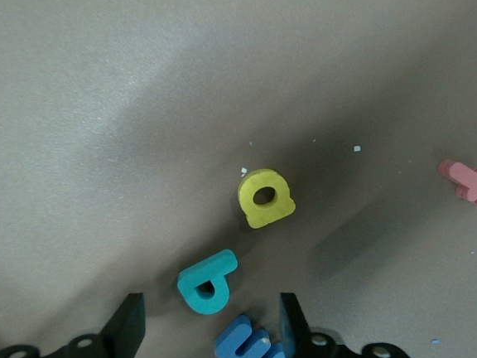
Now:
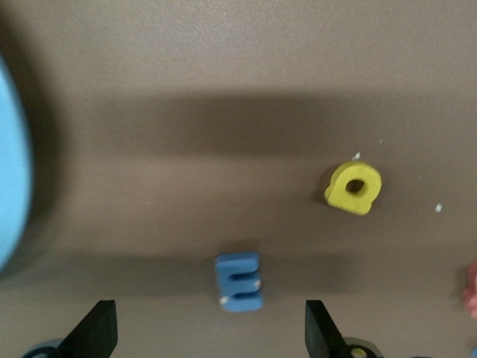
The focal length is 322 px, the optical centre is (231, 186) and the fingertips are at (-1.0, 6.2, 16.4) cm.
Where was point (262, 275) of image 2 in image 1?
[264, 328]
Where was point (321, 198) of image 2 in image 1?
[246, 227]
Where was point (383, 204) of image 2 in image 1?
[304, 187]
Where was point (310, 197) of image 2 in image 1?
[238, 230]
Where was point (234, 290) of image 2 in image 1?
out of view
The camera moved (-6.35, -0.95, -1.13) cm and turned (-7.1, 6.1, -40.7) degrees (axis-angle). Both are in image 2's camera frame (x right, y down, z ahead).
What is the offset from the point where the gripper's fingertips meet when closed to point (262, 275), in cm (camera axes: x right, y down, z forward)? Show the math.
Same point in image 1: (264, 328)
Lens distortion: small
Without the rotation = (264, 328) rotated by (7.1, -6.1, 40.7) degrees = (148, 263)
Parallax in x = 148 - 262 = -114 px
Pixels from centre = 148 - 231 = -83 px
Depth = (focal length × move right - pixels from centre × move ahead) / parallax = (322 × (-6.35) - (-83) × (-1.13)) / (-114) = (-2044.7 - 93.79) / (-114) = -2138.49 / (-114) = 18.8 cm
Right of the camera = (x - centre x) × depth / focal length = (262 - 231) × 18.8 / 322 = 1.8 cm
Down from the camera = (y - centre y) × depth / focal length = (275 - 186) × 18.8 / 322 = 5.2 cm
From the fingertips = (right, down, depth) - fingertips = (1.8, 5.2, 18.8) - (-1.0, 6.2, 16.4) = (2.8, -1.0, 2.4) cm
Would the fingertips close on that exact spot? no
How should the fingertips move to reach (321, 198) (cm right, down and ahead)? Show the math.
Same point in image 1: (246, 227)
Lens distortion: small
Without the rotation = (246, 227) rotated by (7.1, -6.1, 40.7) degrees = (198, 178)
Parallax in x = 198 - 321 = -123 px
Pixels from centre = 198 - 231 = -33 px
Depth = (focal length × move right - pixels from centre × move ahead) / parallax = (322 × (-6.35) - (-33) × (-1.13)) / (-123) = (-2044.7 - 37.29) / (-123) = -2081.99 / (-123) = 16.9 cm
Right of the camera = (x - centre x) × depth / focal length = (321 - 231) × 16.9 / 322 = 4.7 cm
Down from the camera = (y - centre y) × depth / focal length = (198 - 186) × 16.9 / 322 = 0.6 cm
From the fingertips = (right, down, depth) - fingertips = (4.7, 0.6, 16.9) - (-1.0, 6.2, 16.4) = (5.7, -5.6, 0.5) cm
Would the fingertips close on that exact spot? no
